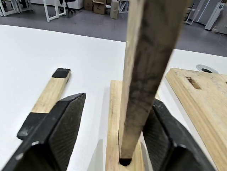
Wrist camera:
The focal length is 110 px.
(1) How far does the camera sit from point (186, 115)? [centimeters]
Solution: 17.8 cm
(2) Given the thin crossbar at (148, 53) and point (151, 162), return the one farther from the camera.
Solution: Point (151, 162)
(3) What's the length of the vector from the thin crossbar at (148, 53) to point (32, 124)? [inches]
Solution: 5.5 in
